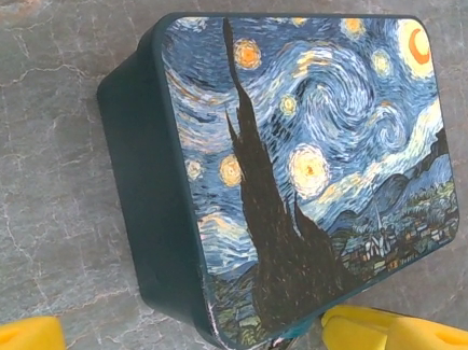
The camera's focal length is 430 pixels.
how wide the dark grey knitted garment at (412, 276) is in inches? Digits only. No dark grey knitted garment in view
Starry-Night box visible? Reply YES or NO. YES
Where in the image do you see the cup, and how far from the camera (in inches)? Not in this picture
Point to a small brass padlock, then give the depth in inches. No small brass padlock in this image
